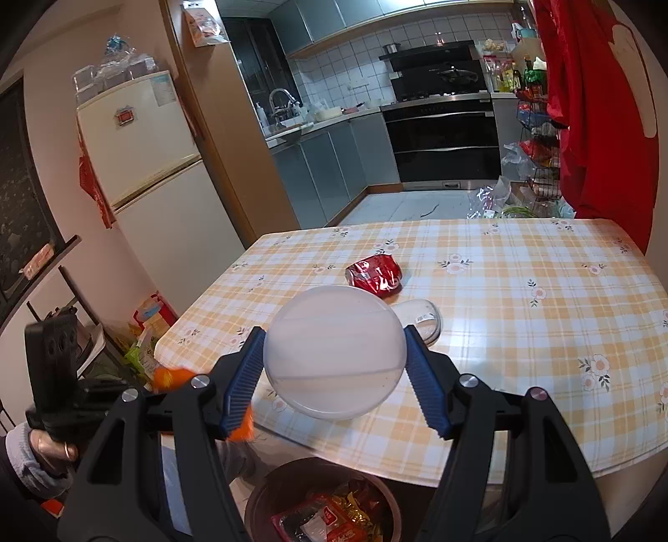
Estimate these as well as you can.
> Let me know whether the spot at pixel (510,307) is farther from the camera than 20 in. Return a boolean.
false
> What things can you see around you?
I can see a checked table, a round whitish disc, a crumpled red packet, a fridge, cabinets, a sink tap, a black oven, a rack and a bin.
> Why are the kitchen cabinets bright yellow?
They aren't yellow; they're grey-blue.
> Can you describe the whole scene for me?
I'm in a home kitchen and dining area, with my gripper holding something round and pale in front of a table with a floral checked cover. Behind the table are cabinets, a tiled wall and a cooking area, with a fridge to the left and something bright red hanging on the right. Below the table edge is an open container with shiny wrappers in it.
